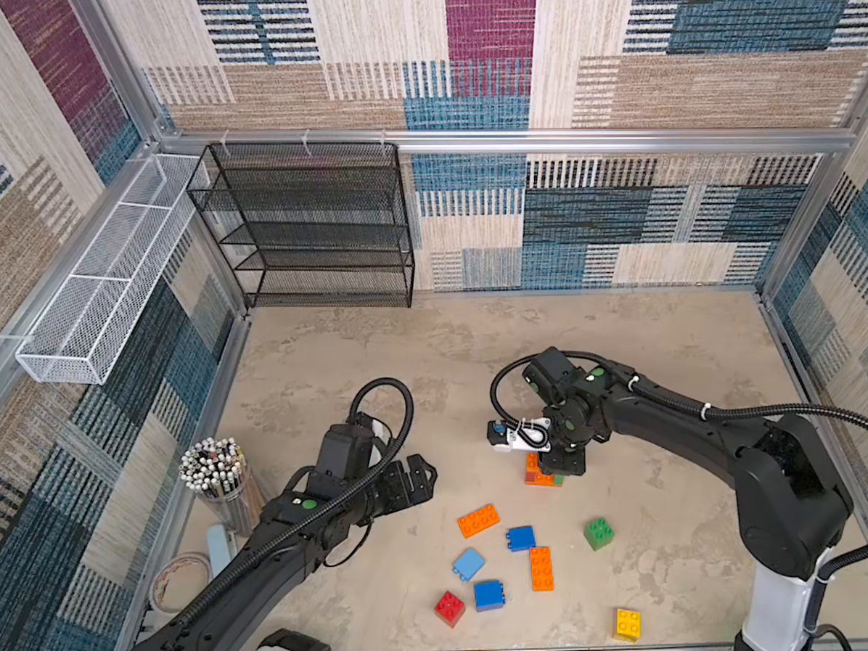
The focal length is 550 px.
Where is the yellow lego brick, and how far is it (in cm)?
(629, 626), 77.1 cm
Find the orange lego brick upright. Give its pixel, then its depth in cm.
(541, 573), 85.0 cm
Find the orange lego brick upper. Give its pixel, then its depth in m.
(485, 518), 0.900 m
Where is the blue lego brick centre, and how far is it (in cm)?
(522, 538), 88.6 cm
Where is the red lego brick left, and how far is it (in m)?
(449, 609), 0.785 m
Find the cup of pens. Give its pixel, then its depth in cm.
(214, 469), 76.5 cm
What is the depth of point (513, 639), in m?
0.796
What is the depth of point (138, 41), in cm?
84.2
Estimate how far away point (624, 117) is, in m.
0.962
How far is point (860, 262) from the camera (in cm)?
97.4
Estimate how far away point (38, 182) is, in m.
0.717
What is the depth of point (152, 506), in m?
0.939
